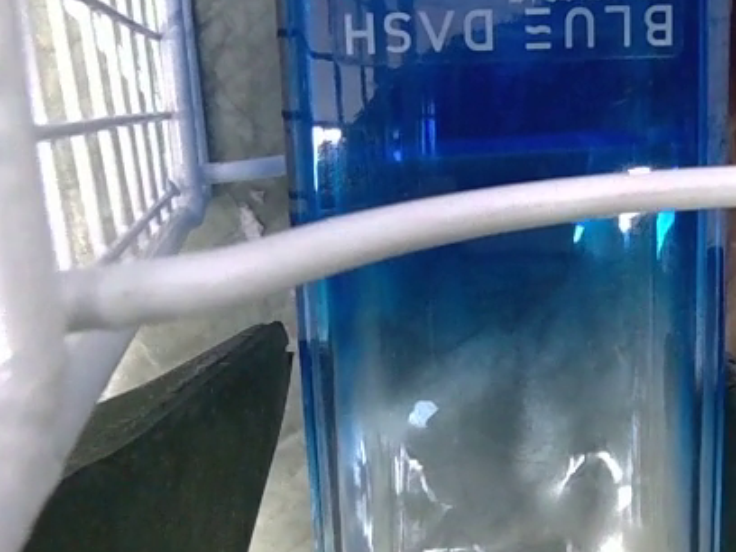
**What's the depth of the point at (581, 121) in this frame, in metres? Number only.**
0.095

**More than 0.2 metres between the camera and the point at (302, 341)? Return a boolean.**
False

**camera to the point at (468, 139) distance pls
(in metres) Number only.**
0.098

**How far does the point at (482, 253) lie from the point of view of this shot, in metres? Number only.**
0.102

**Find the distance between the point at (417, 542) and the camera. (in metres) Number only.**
0.113

